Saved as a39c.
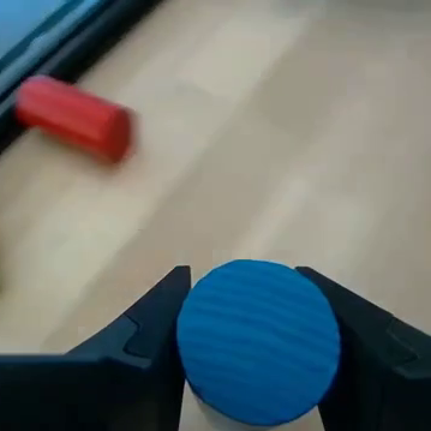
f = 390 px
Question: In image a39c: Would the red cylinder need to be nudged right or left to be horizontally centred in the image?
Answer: right

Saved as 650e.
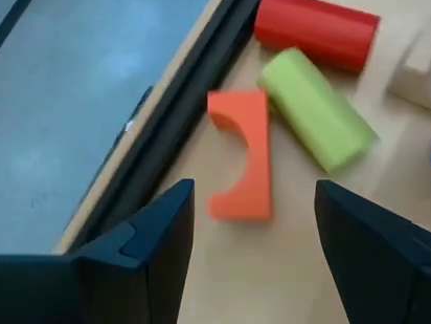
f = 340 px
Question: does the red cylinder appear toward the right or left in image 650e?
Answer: right

